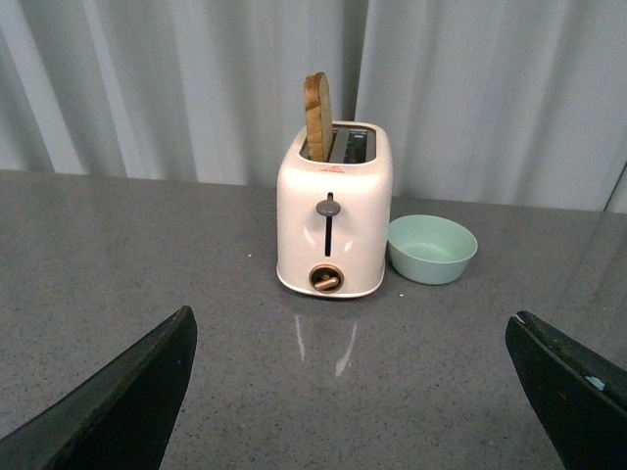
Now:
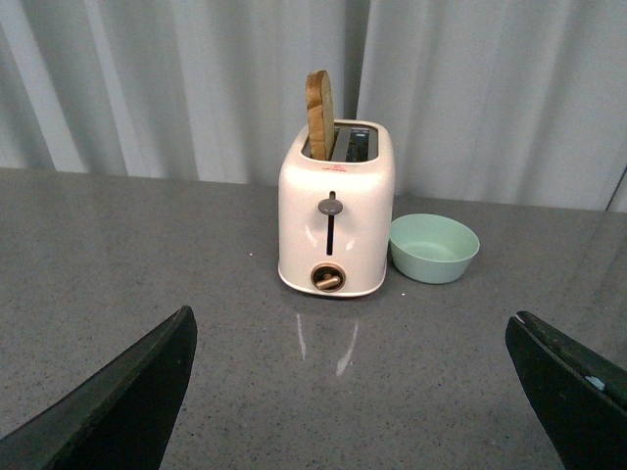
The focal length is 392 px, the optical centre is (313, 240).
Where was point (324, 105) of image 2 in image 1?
[322, 106]
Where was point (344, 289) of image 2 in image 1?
[342, 290]
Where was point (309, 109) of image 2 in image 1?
[307, 110]
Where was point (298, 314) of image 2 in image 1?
[296, 315]
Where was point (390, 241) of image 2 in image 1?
[388, 242]
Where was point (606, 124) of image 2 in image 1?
[604, 125]
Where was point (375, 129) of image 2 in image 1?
[373, 131]
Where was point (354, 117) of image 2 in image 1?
[352, 118]
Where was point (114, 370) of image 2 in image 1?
on the gripper
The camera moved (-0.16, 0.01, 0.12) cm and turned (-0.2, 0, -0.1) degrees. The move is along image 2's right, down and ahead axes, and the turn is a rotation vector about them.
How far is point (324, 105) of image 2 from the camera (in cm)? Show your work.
Same point in image 1: (322, 106)
Lens distortion: small
With the camera's turn undone = (322, 106) rotated by (0.2, 0, 0.1) degrees = (322, 104)
Shift in x = 322 - 324 = -2 px, too small to triangulate
Depth by eye ~ 44.4 cm
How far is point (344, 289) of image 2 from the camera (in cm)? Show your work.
Same point in image 1: (342, 290)
Lens distortion: small
With the camera's turn undone = (342, 290) rotated by (0.2, 0, 0.1) degrees = (342, 289)
Shift in x = 342 - 344 = -2 px, too small to triangulate
Depth by eye ~ 45.3 cm
